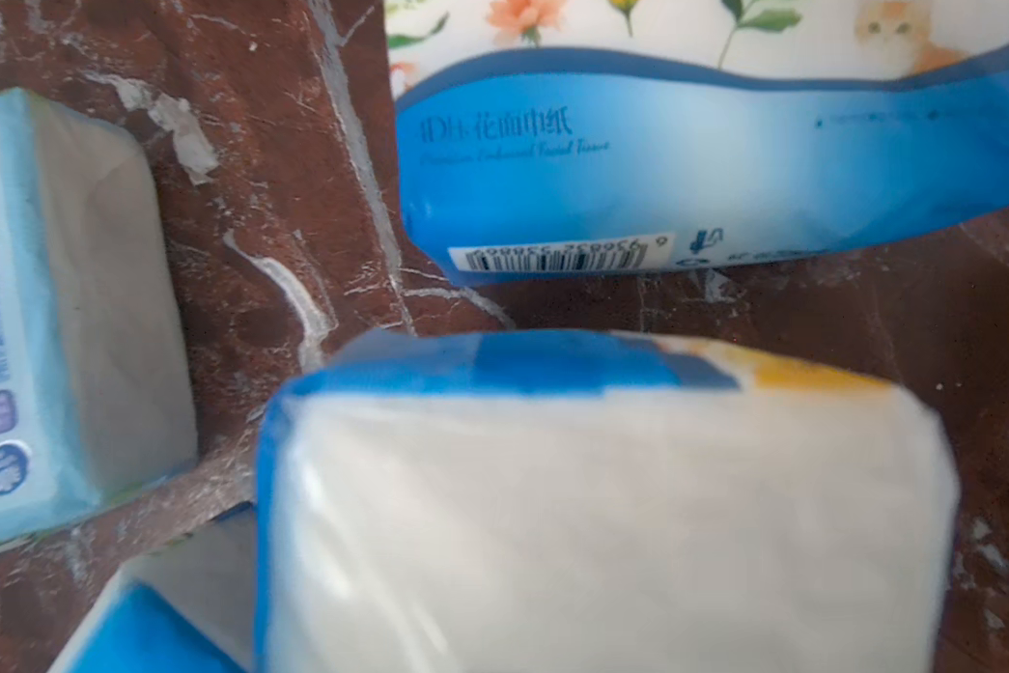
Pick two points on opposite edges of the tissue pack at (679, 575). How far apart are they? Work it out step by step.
Physical span ≈ 6.2 cm
Edge pixels: (258, 575), (946, 575)
Span in the image = 946 − 258 = 688 px
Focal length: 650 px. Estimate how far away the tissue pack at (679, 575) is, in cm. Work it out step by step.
Distance from the camera = focal length × physical span ÷ span in the image = 650 × 6.2 ÷ 688 = 5.9 cm
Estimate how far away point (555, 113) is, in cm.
12.9
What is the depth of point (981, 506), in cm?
20.7
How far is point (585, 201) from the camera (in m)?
0.13
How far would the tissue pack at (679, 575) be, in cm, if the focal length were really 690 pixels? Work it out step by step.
Distance from the camera = focal length × physical span ÷ span in the image = 690 × 6.2 ÷ 688 = 6.2 cm
